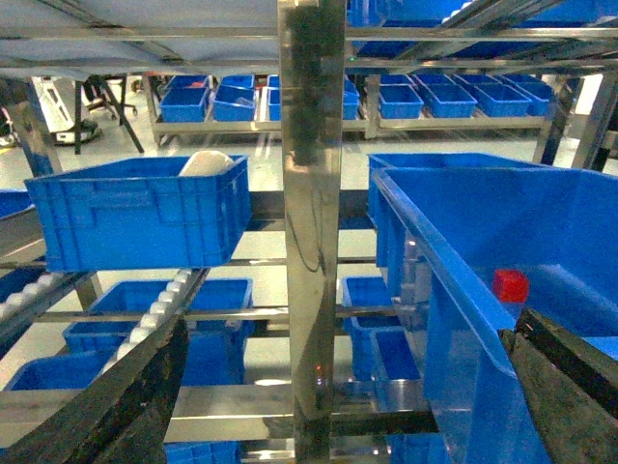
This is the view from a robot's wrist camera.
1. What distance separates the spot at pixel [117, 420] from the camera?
It's about 69 mm away.
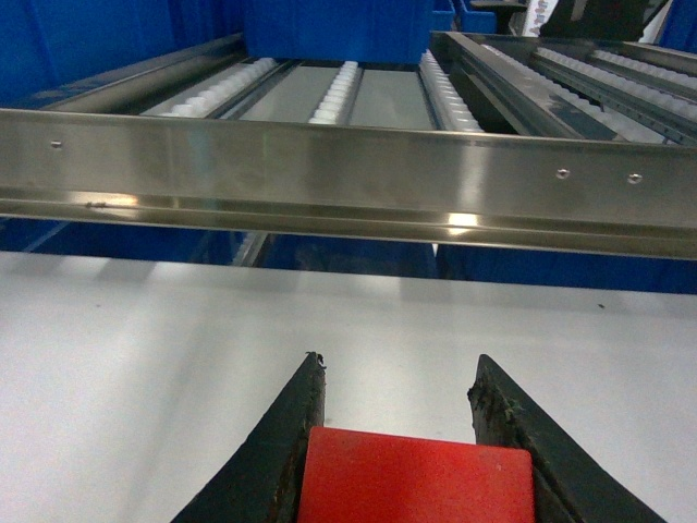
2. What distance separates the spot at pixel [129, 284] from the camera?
It's about 458 mm away.
